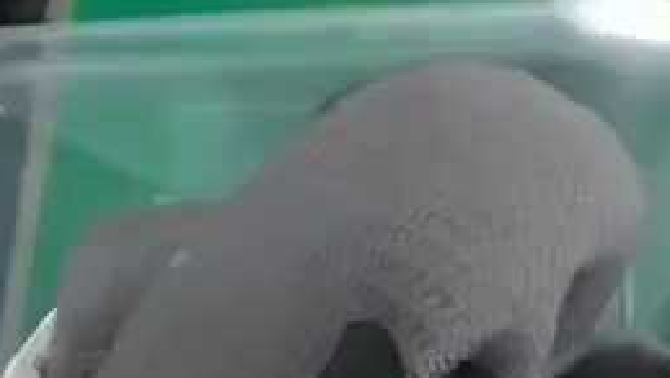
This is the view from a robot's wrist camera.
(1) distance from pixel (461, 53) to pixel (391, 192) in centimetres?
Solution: around 13.7 cm
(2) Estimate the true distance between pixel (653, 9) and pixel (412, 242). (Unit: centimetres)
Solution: around 14.6 cm
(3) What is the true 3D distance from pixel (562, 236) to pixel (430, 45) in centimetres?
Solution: around 13.9 cm
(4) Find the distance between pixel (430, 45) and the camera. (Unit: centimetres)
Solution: around 25.0 cm
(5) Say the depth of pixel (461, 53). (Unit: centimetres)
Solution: around 24.6 cm
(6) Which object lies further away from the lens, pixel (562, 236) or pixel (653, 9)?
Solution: pixel (653, 9)
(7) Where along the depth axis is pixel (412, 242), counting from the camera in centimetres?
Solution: around 11.2 cm
